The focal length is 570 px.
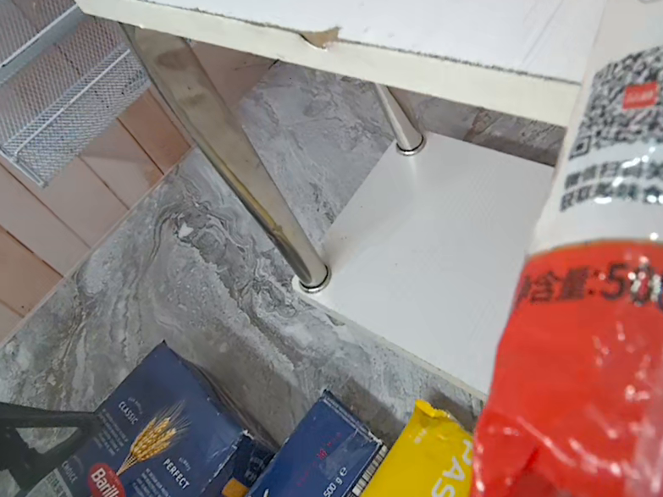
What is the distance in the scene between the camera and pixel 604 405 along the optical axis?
74 mm

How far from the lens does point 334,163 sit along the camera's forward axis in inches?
26.80

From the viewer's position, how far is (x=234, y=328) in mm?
601

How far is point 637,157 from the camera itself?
88 millimetres

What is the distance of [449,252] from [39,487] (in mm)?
371

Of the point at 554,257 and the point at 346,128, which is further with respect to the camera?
the point at 346,128

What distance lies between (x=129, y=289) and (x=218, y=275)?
4.50 inches

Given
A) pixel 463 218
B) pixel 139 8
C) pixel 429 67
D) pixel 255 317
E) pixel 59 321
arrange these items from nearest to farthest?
1. pixel 429 67
2. pixel 139 8
3. pixel 463 218
4. pixel 255 317
5. pixel 59 321

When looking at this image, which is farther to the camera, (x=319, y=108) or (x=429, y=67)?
(x=319, y=108)

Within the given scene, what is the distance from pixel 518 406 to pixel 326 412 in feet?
1.313

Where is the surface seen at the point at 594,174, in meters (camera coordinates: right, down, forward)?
(0.046, -0.012, 0.093)

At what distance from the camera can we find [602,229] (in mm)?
86

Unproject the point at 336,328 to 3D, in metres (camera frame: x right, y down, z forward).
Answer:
(0.007, 0.071, 0.552)

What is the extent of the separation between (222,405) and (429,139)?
29.4 centimetres

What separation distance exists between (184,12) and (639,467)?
23.3 cm

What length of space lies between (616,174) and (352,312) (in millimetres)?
392

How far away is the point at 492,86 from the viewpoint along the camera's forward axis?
0.158 m

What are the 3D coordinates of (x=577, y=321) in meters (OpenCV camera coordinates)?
(0.037, 0.010, 0.082)

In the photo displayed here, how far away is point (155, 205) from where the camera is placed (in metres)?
0.761

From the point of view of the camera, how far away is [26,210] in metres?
0.761

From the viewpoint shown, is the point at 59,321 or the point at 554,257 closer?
the point at 554,257

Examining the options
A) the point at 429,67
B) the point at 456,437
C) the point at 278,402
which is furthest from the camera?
the point at 278,402

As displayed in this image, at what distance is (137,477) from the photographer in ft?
1.514
